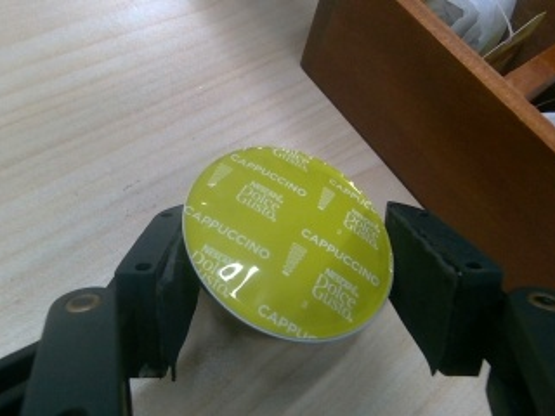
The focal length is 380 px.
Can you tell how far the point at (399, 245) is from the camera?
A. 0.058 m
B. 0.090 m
B
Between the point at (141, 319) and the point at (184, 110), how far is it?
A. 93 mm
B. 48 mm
A
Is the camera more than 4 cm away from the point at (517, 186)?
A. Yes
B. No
A
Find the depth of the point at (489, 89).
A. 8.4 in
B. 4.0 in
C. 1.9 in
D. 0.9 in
B
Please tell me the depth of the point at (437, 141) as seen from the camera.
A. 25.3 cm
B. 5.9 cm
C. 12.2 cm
C
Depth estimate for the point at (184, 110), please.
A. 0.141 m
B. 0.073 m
A
